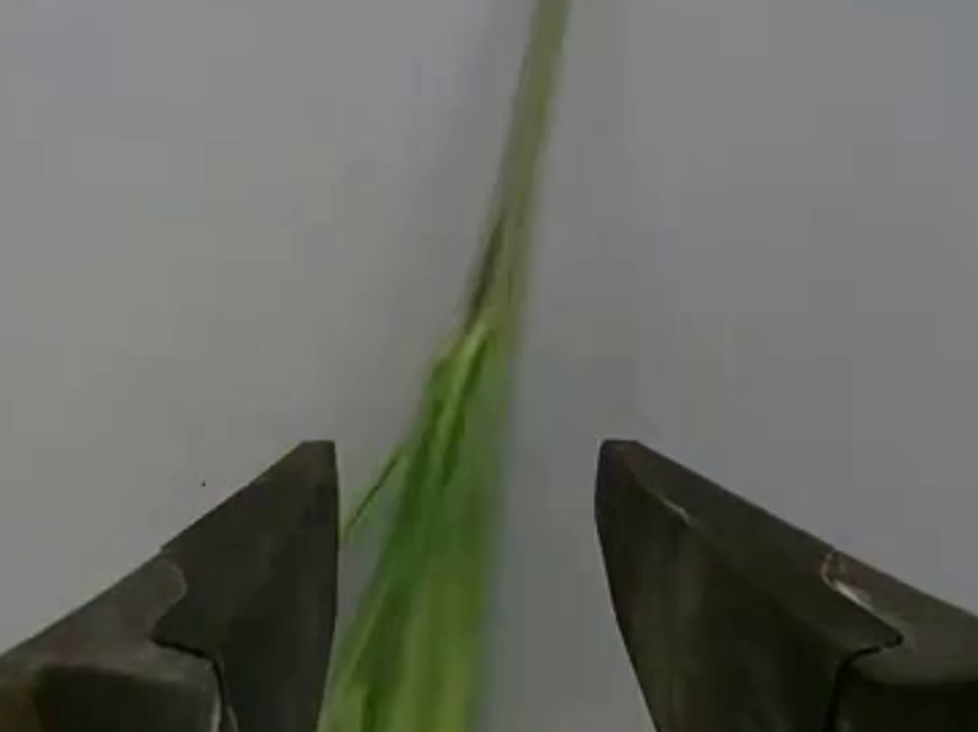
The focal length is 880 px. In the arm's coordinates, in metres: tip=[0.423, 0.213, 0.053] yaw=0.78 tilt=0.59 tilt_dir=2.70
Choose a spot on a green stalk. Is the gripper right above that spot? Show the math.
Green stalk: pixel (447, 460)
Going straight down, the gripper lands at: (504, 492)
Offset right in the image ≈ -0.009 m
Offset up in the image ≈ 0.006 m
Image right, in the arm's axes = (cos(yaw), sin(yaw)) = (cos(0.78), sin(0.78)) = (0.711, 0.703)
Image up, in the arm's axes = (-sin(yaw), cos(yaw)) = (-0.703, 0.711)
Move = offset right · image right + offset up · image up = -0.009 · (0.711, 0.703) + 0.006 · (-0.703, 0.711) = (-0.011, -0.002) m
Target = tip + move = (0.423, 0.213) + (-0.011, -0.002) = (0.412, 0.211) m
Length of the move = √((-0.011)² + (-0.002)²) = 0.011 m
Lined up (within 0.02 m)? 0.011 < 0.02, so yes
